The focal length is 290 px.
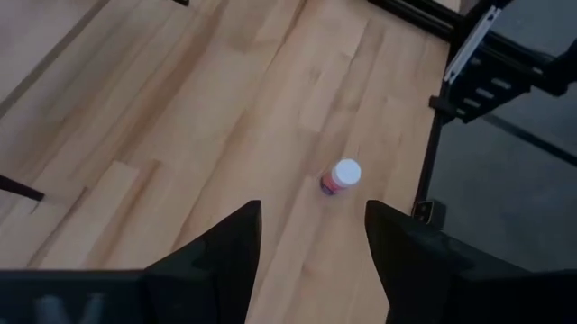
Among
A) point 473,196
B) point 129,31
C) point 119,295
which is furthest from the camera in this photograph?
point 473,196

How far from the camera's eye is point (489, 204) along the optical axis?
1643 millimetres

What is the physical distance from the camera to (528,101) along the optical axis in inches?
77.88

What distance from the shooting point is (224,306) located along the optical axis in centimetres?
6.5

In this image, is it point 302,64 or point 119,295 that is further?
point 302,64

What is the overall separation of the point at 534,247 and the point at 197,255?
213.2 centimetres

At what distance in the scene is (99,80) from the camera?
1.513 ft

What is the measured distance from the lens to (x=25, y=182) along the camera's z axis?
396mm

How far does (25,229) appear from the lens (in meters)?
0.38

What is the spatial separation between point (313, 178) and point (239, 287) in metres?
0.42

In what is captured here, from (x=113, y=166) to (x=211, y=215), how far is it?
16.1cm

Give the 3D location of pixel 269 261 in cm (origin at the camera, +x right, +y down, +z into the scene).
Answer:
(-3.2, 14.4, 43.4)

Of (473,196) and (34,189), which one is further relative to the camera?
(473,196)

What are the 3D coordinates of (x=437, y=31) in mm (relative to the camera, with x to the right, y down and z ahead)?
(333, -303, 654)

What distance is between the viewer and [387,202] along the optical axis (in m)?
0.51

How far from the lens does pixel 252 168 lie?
0.47 meters

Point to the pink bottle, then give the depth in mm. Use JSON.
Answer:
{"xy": [341, 176], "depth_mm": 415}

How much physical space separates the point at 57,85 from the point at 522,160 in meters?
2.26
